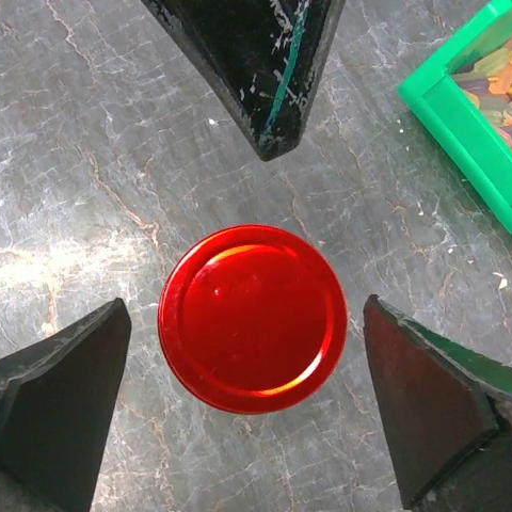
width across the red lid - 2.5 inches.
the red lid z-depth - 5.9 inches.
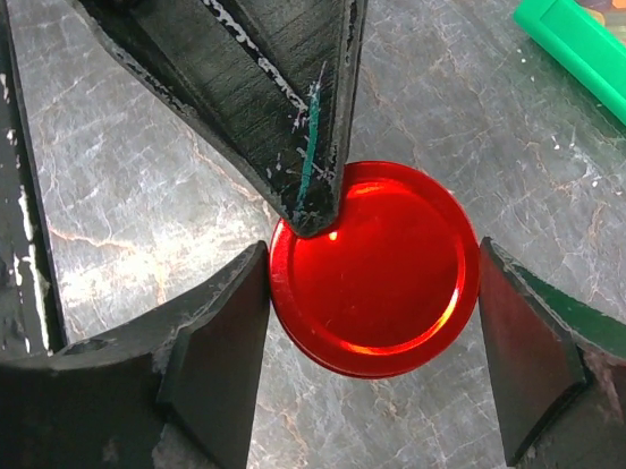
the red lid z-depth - 5.4 inches.
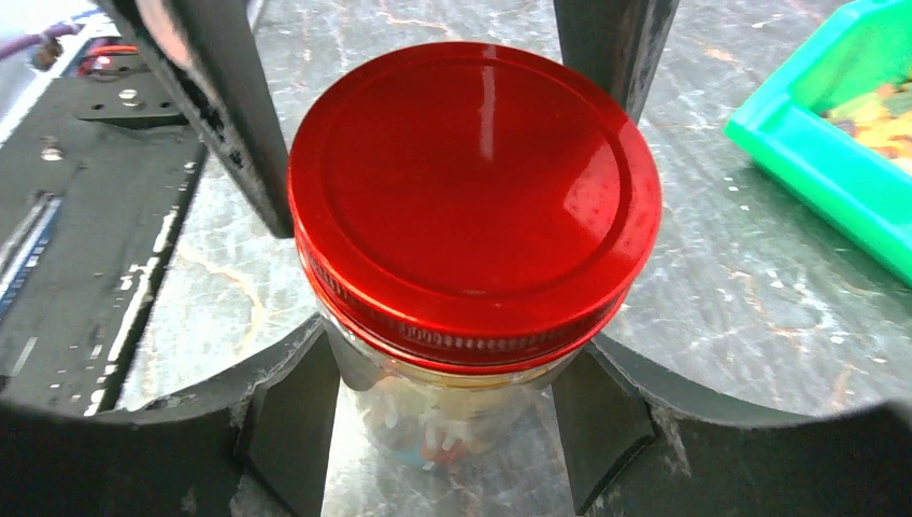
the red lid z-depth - 3.0 inches.
